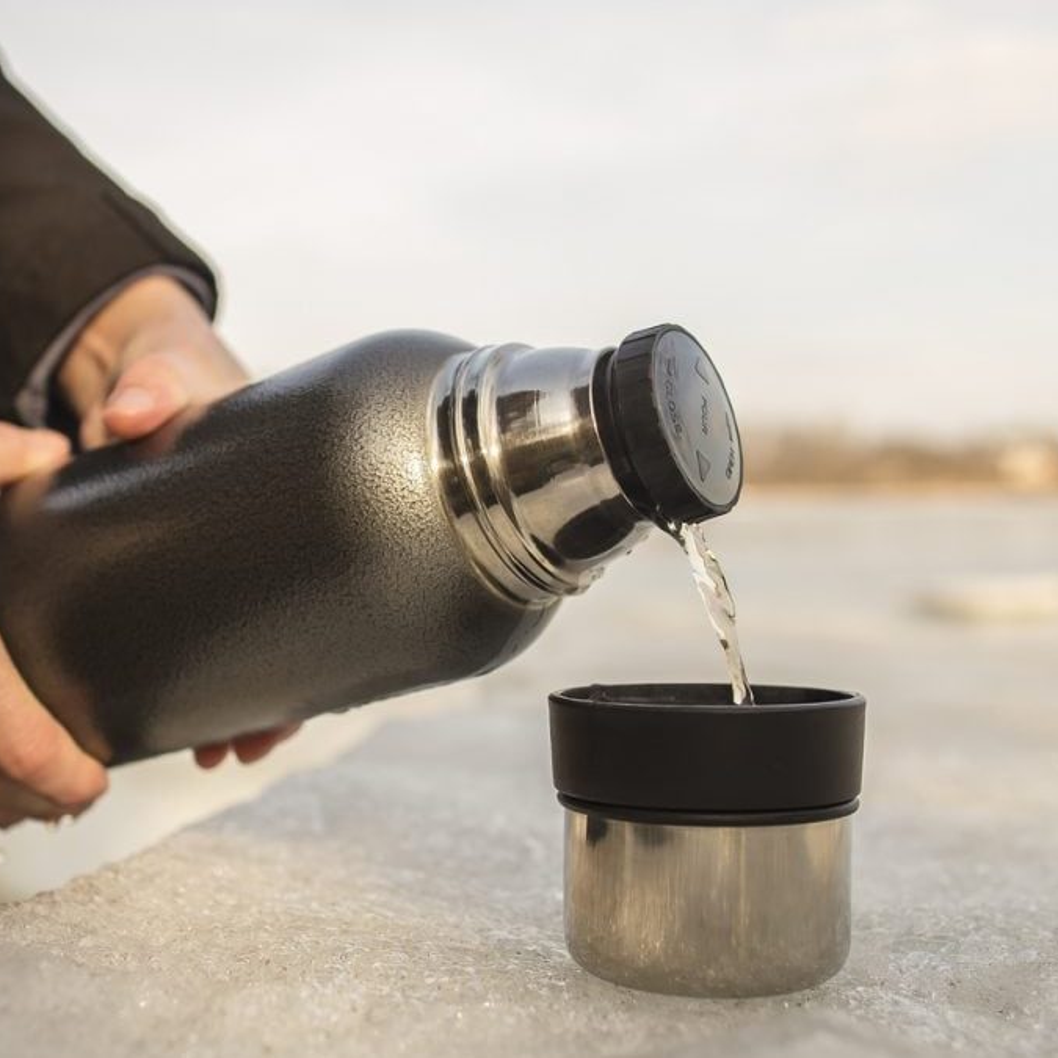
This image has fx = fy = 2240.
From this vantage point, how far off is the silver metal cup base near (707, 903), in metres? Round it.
About 0.57 metres.

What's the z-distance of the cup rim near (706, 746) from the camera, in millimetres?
About 566 millimetres.

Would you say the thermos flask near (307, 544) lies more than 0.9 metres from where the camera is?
Nope.

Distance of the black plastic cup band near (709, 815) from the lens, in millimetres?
About 569 millimetres.

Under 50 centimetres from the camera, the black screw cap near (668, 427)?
Nope.

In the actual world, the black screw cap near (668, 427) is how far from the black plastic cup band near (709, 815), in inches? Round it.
About 4 inches.

